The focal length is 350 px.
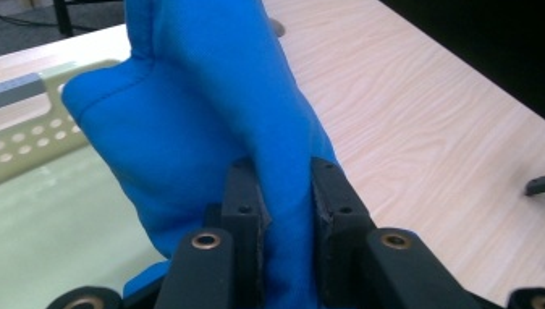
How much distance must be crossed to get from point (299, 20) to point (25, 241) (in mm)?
455

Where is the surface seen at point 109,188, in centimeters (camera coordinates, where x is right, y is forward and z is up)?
(-14.4, 29.9, -3.0)

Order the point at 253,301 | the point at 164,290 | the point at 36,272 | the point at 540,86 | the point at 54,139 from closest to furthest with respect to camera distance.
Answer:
the point at 164,290
the point at 253,301
the point at 36,272
the point at 54,139
the point at 540,86

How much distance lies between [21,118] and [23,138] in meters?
0.06

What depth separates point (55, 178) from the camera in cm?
29.1

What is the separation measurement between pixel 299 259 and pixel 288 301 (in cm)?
1.1

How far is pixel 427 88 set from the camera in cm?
51.5

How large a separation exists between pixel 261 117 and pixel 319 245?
3.8 cm

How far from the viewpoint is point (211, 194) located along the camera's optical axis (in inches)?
5.03

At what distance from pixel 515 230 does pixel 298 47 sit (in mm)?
339

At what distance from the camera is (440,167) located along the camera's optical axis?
0.42 metres

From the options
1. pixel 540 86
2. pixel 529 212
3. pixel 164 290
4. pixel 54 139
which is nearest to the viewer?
pixel 164 290

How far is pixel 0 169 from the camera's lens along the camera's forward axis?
0.27m

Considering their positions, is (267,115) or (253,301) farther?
(267,115)

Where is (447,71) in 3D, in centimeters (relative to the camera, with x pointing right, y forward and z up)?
(26.3, 55.5, 12.5)

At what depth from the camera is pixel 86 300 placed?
57 millimetres

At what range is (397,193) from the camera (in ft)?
1.26

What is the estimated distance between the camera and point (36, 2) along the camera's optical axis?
4.312 ft

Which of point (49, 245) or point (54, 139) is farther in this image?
point (54, 139)

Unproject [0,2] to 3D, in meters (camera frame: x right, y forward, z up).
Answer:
(-1.051, 1.286, 0.589)

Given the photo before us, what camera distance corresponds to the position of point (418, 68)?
0.54m

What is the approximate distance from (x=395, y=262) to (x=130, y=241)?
0.26m

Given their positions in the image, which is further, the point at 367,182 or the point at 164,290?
the point at 367,182
